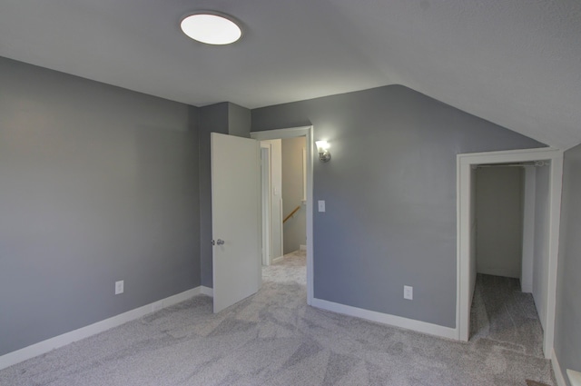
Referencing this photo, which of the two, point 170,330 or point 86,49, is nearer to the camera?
point 86,49

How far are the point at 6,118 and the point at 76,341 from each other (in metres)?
1.94

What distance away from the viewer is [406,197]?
2861 mm

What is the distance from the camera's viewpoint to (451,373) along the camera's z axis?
220 cm

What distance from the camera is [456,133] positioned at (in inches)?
103

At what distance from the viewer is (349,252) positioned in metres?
3.18

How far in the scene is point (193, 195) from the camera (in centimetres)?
378

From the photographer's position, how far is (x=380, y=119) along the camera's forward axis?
2.97 metres

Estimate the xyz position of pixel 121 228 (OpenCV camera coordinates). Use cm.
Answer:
(-171, 36, 304)

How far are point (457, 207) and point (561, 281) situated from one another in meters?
0.84

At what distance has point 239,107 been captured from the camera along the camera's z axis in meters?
3.67

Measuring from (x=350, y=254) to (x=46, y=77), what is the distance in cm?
318

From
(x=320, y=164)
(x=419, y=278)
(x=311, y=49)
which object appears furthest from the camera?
(x=320, y=164)

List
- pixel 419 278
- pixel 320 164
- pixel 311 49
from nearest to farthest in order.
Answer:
pixel 311 49, pixel 419 278, pixel 320 164

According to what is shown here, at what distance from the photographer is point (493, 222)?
14.6 ft

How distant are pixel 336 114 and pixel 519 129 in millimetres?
1615

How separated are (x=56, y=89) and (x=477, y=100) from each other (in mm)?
3255

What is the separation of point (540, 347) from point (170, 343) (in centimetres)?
312

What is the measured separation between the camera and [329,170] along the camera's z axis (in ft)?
10.8

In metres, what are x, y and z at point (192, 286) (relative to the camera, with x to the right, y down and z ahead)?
(-1.23, 1.17, 3.76)

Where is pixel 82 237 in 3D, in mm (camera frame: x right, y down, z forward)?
(-1895, 405, 2740)

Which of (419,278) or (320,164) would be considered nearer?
(419,278)
